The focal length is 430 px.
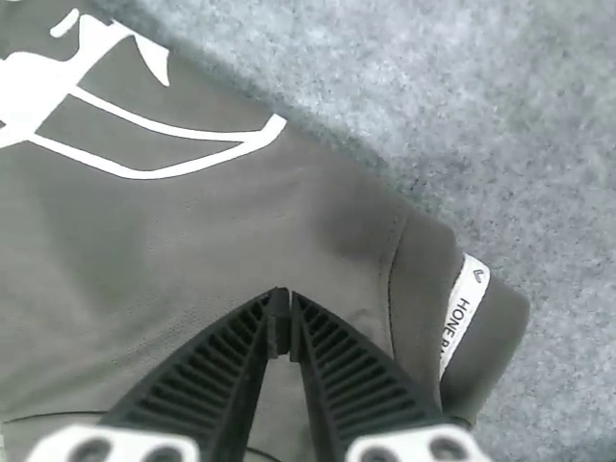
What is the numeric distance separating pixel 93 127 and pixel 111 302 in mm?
58

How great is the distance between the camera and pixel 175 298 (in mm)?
149

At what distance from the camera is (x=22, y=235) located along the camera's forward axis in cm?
14.0

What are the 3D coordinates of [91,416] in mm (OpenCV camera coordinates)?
(-81, 67, 157)

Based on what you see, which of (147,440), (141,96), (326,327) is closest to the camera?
(147,440)

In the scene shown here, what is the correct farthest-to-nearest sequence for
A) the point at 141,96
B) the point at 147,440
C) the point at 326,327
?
1. the point at 141,96
2. the point at 326,327
3. the point at 147,440

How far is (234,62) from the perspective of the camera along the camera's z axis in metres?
0.141

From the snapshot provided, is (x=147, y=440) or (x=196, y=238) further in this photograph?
(x=196, y=238)

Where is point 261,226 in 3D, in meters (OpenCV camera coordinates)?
(-0.019, -0.002, 0.146)

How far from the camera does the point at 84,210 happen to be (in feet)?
0.462

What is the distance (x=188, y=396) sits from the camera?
8.7 cm

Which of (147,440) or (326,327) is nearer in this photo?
(147,440)

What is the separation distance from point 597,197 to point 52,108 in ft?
0.618

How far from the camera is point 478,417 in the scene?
18.8 centimetres

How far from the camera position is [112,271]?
146 mm

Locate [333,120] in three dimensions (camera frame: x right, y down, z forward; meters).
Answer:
(0.006, -0.038, 0.148)

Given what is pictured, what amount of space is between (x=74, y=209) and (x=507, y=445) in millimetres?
199

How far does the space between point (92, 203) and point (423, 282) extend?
11.1cm

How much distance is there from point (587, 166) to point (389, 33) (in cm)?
8.7

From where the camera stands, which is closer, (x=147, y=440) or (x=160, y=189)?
(x=147, y=440)

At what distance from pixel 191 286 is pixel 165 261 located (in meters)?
0.012

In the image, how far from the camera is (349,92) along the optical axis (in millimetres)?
146

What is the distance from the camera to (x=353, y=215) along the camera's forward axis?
144 millimetres
